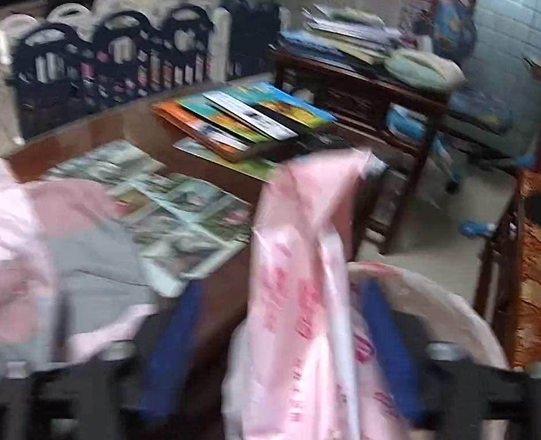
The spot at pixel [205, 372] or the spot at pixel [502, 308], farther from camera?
the spot at pixel [502, 308]

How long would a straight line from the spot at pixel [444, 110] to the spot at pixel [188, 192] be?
approximately 66.6 centimeters

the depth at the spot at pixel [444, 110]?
approximately 77.4 centimeters

